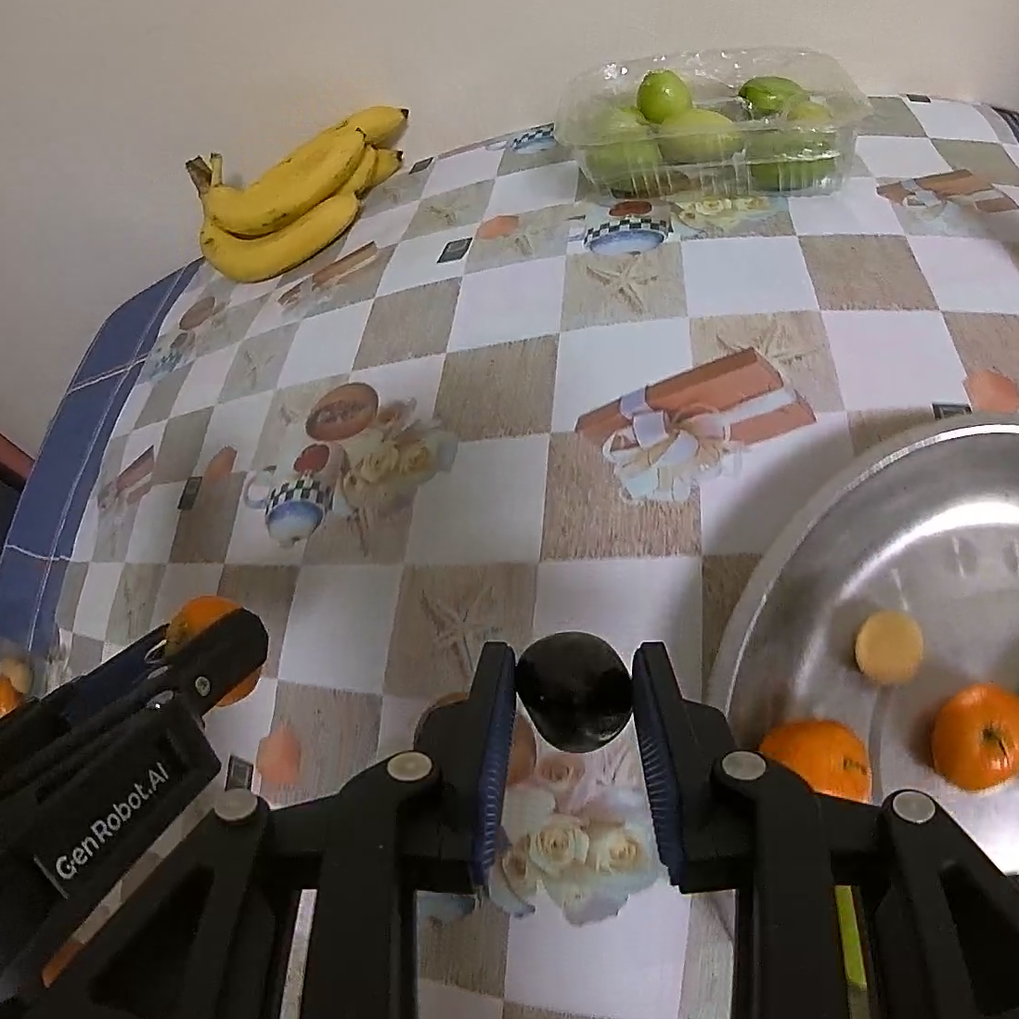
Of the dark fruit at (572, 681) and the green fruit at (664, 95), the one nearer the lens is the dark fruit.
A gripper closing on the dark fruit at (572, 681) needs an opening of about 23mm.
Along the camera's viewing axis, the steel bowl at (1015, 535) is 176mm out.
